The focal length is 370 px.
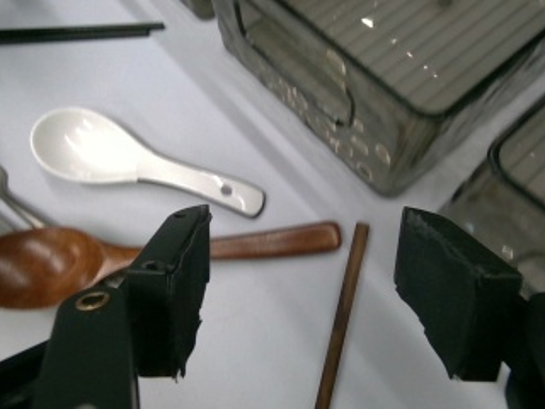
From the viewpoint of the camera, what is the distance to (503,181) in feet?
0.381

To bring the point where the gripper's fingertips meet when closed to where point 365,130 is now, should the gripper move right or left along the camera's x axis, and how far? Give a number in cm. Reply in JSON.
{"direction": "right", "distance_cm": 3.3}

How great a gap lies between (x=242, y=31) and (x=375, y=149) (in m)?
0.097

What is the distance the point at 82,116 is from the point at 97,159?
26 mm

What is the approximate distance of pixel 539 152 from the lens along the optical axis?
196mm

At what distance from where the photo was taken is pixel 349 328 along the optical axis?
174 mm

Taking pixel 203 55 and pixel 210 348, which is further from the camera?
pixel 203 55

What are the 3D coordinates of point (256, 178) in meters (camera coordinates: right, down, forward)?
(-0.009, -0.015, 0.206)

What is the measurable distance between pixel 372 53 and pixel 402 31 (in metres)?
0.025

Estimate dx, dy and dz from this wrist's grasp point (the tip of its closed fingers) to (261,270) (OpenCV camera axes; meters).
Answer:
(-0.013, 0.025, 0.076)

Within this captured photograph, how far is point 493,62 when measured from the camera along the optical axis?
0.709 feet

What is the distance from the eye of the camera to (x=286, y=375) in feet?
0.557

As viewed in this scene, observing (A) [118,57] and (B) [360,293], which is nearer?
(B) [360,293]

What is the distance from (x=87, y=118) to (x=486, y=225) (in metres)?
0.209

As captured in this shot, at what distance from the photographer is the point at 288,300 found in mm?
181

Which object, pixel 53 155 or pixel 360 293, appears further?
pixel 53 155

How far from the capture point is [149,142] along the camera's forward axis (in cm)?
22.1

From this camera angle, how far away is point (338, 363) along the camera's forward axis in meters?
0.169

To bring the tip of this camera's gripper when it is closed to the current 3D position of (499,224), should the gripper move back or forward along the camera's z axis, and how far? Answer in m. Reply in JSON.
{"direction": "forward", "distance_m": 0.021}

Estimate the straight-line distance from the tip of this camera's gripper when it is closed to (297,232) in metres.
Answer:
0.074

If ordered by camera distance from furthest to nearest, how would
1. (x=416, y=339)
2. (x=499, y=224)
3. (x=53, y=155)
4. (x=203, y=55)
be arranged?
1. (x=203, y=55)
2. (x=53, y=155)
3. (x=416, y=339)
4. (x=499, y=224)

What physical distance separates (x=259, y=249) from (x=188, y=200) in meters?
0.052

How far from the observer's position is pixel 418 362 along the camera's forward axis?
0.546 ft

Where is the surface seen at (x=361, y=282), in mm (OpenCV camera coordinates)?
(44, 38, 181)

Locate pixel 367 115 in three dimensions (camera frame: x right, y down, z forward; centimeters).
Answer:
(3.8, -3.6, 15.1)

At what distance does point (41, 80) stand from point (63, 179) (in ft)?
0.269

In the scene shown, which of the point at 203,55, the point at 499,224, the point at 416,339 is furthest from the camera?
the point at 203,55
